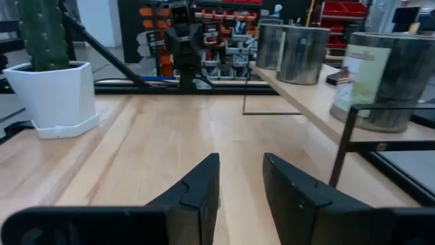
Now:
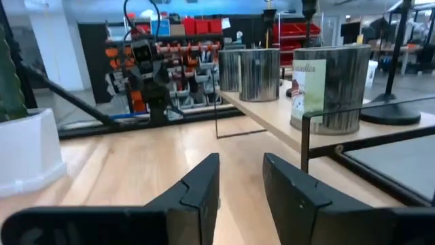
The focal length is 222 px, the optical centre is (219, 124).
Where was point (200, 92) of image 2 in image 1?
[228, 65]
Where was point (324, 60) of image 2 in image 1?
[387, 49]
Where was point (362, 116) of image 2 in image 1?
[414, 116]
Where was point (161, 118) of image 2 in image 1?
[189, 85]
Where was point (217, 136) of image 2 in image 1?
[244, 112]
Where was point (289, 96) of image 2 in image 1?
[332, 83]
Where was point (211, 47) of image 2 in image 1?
[246, 19]
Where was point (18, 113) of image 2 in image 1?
[61, 63]
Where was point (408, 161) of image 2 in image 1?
out of view
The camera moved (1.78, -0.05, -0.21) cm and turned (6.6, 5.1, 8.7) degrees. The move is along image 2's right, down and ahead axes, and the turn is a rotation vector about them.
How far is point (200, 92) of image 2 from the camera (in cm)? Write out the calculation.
Same point in image 1: (228, 65)
Lens distortion: small
Corrected for the turn = (228, 65) rotated by (-6.6, -5.1, -8.7) degrees = (201, 92)
Shift in x = 201 - 200 = 1 px, too small to triangulate
Estimated depth ≈ 245.6 cm
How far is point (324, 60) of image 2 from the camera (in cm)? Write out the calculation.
Same point in image 1: (387, 49)
Lens distortion: small
Corrected for the turn = (387, 49) rotated by (-6.6, -5.1, -8.7) degrees = (343, 59)
Shift in x = 343 - 324 = 19 px
Pixels from centre = 343 - 219 = 124 px
Depth = (focal length · move right - pixels from centre · move ahead) / shift = (222 · 1.78 - 124 · (-0.21)) / 19 = (395.16 - (-26.04)) / 19 = 421.2 / 19 = 22.2 cm
